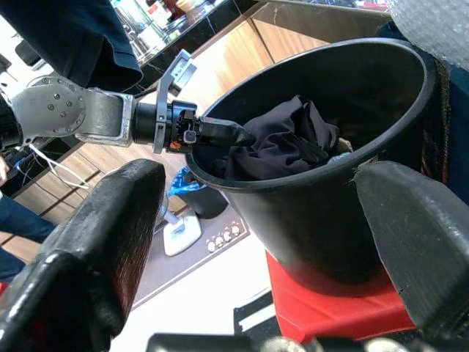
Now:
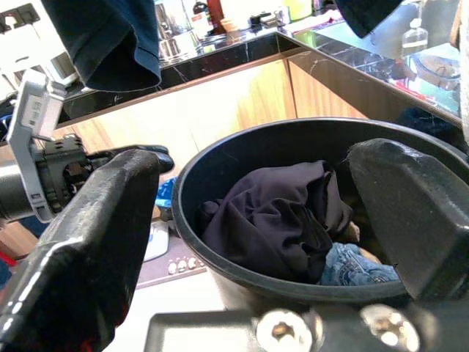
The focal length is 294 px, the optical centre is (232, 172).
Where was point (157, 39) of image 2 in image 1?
[127, 39]
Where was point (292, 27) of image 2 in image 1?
out of view
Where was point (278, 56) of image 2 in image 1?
[241, 18]
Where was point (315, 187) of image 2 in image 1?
[299, 118]
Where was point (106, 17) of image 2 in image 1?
[81, 34]
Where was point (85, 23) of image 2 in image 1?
[66, 45]
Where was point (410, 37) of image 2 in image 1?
out of view
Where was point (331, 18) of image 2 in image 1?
out of view
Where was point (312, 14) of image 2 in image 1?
out of view
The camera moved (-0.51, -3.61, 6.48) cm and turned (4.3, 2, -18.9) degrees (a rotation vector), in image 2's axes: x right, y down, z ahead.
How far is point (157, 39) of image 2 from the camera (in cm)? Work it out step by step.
In image 1: (127, 39)
Lens distortion: small
With the camera's turn undone = (127, 39) rotated by (-4.3, -2, 18.9) degrees = (164, 36)
Shift in x = 164 - 157 = 7 px, too small to triangulate
Depth by eye ~ 42.6 cm
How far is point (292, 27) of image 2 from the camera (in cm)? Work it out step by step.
In image 1: out of view, so can't triangulate
Depth by eye ~ 122.0 cm
